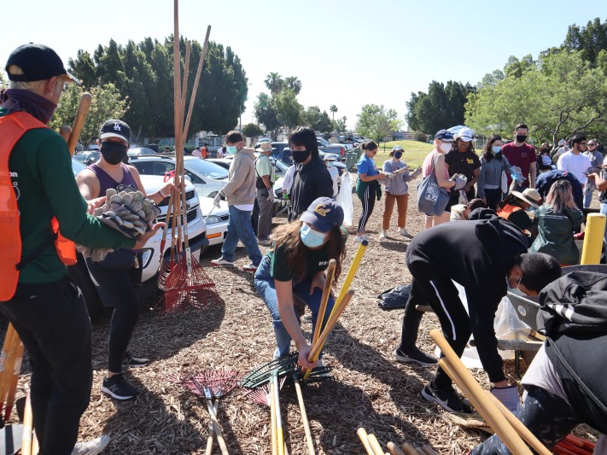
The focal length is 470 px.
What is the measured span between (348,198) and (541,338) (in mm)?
6501

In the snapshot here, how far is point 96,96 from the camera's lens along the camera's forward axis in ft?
88.8

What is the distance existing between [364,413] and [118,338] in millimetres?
1690

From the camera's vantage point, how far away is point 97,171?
3231mm

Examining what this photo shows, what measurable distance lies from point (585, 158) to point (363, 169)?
16.4 feet

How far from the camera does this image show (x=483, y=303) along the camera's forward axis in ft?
8.57

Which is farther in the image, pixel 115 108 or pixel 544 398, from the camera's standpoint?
pixel 115 108

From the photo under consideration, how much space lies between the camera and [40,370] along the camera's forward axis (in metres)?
2.11

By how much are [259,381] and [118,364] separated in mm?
955

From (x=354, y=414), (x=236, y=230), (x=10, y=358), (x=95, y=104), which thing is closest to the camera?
(x=10, y=358)

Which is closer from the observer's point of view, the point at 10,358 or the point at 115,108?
the point at 10,358

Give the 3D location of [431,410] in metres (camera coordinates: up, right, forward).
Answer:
(-1.21, 0.85, 3.14)

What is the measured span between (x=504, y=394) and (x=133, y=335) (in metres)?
3.08

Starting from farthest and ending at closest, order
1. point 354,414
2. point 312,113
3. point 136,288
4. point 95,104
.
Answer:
1. point 312,113
2. point 95,104
3. point 136,288
4. point 354,414

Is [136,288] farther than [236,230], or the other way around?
[236,230]

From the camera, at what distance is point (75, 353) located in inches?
78.9

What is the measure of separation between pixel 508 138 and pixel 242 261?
2966 centimetres

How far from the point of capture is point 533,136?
95.4 feet

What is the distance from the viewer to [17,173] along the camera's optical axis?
5.87ft

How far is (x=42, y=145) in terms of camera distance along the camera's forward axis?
1.79 m

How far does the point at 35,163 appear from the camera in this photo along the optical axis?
5.87ft

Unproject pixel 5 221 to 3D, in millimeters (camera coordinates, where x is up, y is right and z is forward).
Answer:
(23, -1136, 1774)

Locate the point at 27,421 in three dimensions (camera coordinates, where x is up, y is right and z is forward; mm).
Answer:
(-959, -1364, 2304)
